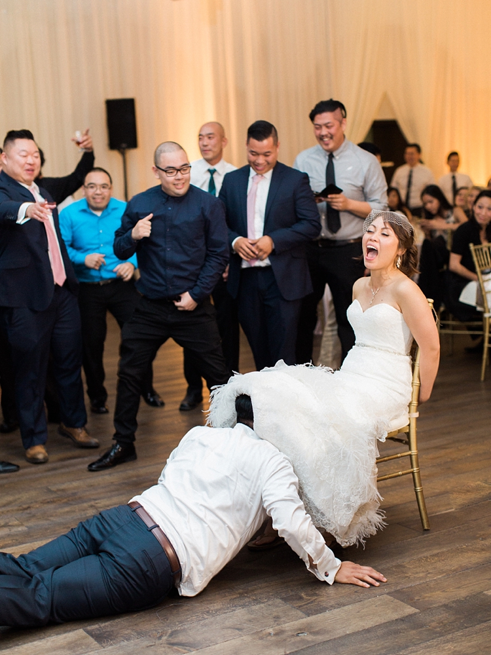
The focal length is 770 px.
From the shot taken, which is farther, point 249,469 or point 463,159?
point 463,159

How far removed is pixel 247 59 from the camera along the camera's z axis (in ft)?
34.5

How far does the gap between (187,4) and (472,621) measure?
9.68 m

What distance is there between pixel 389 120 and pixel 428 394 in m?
10.2

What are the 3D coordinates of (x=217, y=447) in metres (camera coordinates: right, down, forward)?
(-0.08, 0.35, 2.23)

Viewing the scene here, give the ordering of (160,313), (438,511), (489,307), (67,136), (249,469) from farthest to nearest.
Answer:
(67,136), (489,307), (160,313), (438,511), (249,469)

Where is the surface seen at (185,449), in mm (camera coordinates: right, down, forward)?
(-178, 363, 2291)

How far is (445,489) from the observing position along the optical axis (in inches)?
125

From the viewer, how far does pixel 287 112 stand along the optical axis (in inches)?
426

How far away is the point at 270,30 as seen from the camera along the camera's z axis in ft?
34.4

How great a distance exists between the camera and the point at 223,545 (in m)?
2.14

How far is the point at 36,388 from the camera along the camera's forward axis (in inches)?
155

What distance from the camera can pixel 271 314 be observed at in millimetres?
4219

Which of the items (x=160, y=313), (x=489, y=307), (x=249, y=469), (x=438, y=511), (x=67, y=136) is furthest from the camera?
(x=67, y=136)

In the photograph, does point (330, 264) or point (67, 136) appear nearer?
point (330, 264)

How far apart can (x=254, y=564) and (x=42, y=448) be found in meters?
1.74

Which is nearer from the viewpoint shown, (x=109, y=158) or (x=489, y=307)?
(x=489, y=307)

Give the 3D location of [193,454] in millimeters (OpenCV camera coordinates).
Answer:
(-152, 369, 2242)

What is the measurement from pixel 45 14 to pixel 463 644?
9.36m

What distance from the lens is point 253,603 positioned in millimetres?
2248

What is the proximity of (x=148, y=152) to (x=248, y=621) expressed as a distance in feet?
29.6

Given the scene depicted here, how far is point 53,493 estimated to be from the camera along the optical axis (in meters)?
3.41

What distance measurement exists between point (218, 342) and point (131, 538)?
70.6 inches
